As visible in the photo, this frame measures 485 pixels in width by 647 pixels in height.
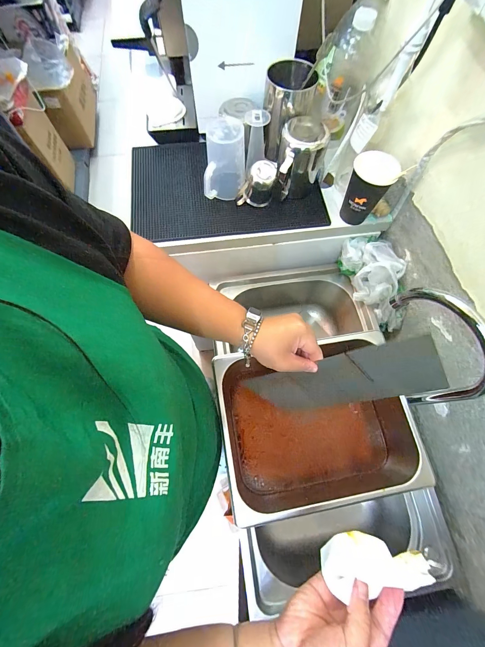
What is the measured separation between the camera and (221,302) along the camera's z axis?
0.35m

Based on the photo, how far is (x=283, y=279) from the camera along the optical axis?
28.13 inches

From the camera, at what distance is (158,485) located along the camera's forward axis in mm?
193

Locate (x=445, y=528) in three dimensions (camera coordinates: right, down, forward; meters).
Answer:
(0.395, 0.399, 0.537)

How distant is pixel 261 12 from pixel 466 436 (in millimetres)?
934

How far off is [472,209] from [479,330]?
24.9cm

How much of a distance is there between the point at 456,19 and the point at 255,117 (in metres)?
0.33

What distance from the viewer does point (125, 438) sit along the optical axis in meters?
0.19

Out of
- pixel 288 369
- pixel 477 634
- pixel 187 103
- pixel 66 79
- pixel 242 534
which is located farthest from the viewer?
pixel 66 79

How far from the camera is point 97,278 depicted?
0.22 m

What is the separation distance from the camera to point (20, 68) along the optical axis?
4.114 feet

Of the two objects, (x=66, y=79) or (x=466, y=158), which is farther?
(x=66, y=79)

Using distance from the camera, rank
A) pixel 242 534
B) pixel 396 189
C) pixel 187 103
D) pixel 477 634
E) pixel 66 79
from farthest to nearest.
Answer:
pixel 66 79
pixel 242 534
pixel 187 103
pixel 396 189
pixel 477 634

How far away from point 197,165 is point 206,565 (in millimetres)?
1224

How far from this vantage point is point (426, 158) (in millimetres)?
522

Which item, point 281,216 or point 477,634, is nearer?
point 477,634

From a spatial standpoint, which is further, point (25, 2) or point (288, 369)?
point (25, 2)

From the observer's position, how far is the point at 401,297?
0.41 metres

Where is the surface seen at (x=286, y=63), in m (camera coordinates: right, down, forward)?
(0.091, -0.537, 0.569)

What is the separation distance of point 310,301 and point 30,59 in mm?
2120

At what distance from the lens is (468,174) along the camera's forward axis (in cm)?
46.9

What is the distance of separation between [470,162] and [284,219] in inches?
16.15

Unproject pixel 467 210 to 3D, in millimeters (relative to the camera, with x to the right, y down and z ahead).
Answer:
(392, -197, 479)
